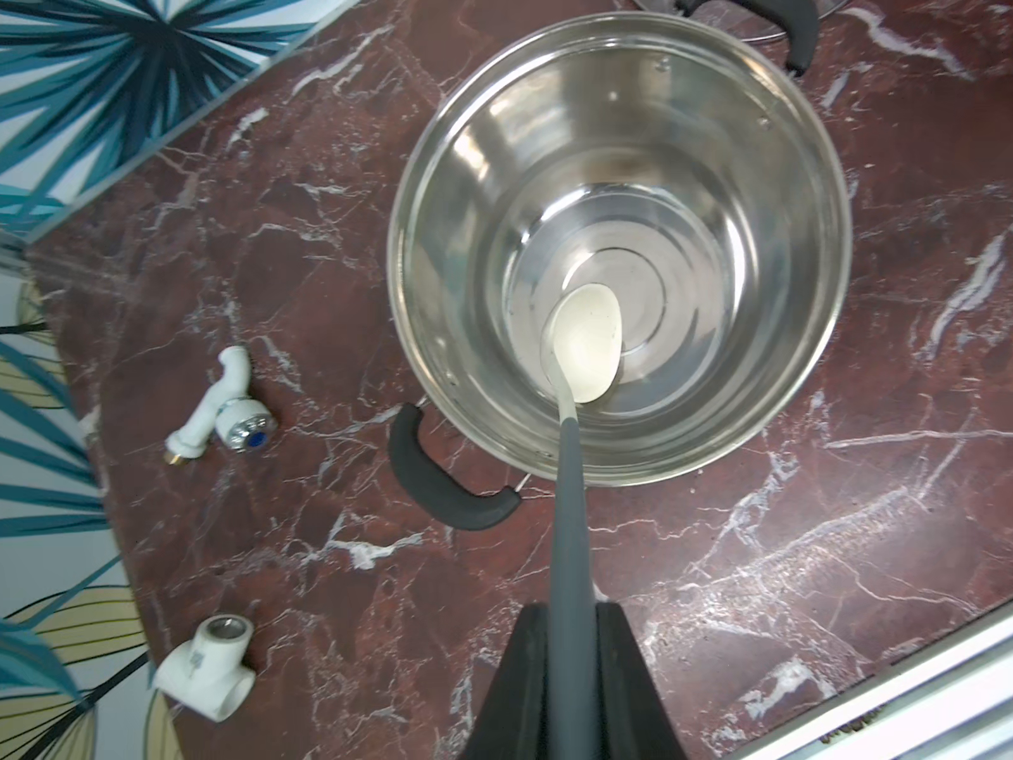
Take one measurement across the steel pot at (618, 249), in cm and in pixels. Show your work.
True span ≈ 25.8 cm
Opposite edges: (414, 148), (820, 351)
Apparent span = √((820 - 414)² + (351 - 148)²) = 454 px
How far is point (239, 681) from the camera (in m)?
0.347
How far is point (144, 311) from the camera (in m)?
0.425
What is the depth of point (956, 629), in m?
0.298
